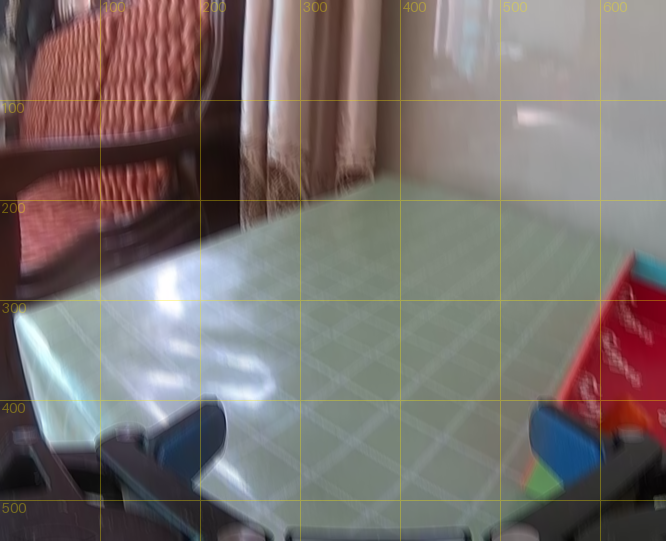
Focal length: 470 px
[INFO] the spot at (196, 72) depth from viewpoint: 73 cm
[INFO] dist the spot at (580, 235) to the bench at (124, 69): 96 cm
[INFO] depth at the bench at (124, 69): 91 cm
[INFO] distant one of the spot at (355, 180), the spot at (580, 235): The spot at (355, 180)
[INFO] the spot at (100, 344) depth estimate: 30 cm
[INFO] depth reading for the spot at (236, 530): 6 cm
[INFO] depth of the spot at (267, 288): 37 cm
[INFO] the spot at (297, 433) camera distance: 24 cm
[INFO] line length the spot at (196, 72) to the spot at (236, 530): 80 cm
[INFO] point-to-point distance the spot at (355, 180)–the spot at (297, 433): 50 cm
